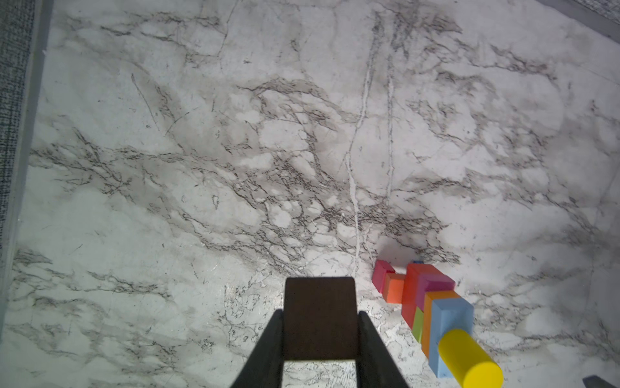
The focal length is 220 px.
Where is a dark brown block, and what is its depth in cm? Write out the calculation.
Pixel: (319, 299)
Edge pixels: (284, 319), (357, 318)
Size in the image = sqrt((357 - 284)^2 + (319 - 318)^2) = 73 px
Actual size: about 2.8 cm
Distance = focal length * actual size / size in the image = 220 * 2.8 / 73 = 8.4 cm
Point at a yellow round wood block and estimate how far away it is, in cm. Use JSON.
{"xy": [476, 372], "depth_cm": 15.1}
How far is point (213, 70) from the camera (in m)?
0.25
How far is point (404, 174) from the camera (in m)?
0.28
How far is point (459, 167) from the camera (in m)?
0.29
